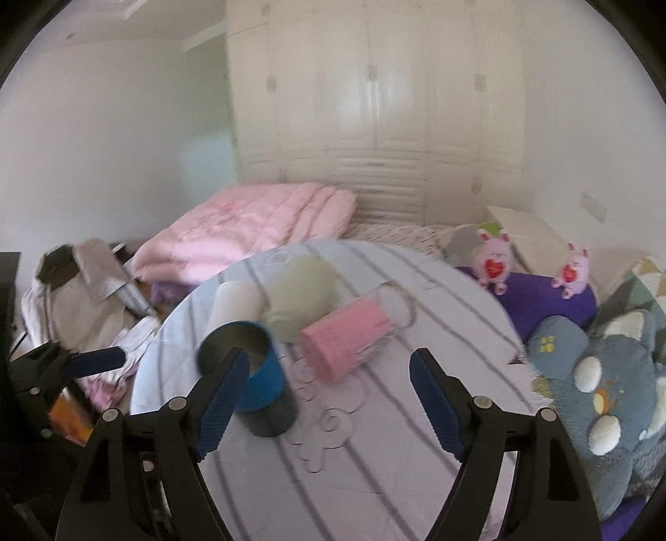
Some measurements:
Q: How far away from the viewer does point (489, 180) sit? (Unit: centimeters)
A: around 155.3 centimeters
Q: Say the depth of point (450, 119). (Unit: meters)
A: around 1.400 meters
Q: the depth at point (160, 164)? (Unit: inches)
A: around 79.4 inches
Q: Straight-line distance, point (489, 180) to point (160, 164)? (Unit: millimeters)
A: around 3032 millimeters
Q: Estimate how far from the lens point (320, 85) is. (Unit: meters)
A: around 1.499 meters
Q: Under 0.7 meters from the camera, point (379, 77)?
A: no
